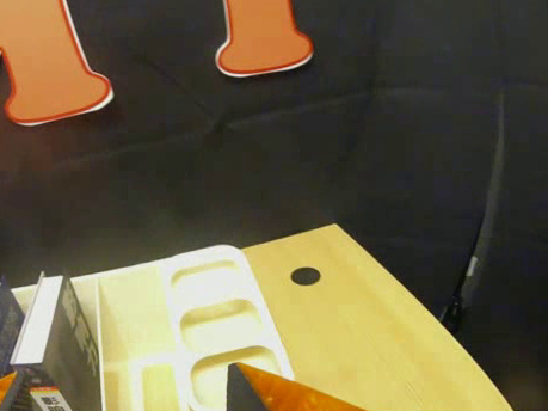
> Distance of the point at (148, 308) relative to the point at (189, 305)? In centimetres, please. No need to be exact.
11 centimetres
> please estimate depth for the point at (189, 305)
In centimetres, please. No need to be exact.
40 centimetres
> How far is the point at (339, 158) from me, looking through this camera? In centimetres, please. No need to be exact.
70 centimetres
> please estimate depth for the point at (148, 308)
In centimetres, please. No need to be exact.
47 centimetres
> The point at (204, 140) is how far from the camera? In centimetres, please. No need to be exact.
57 centimetres
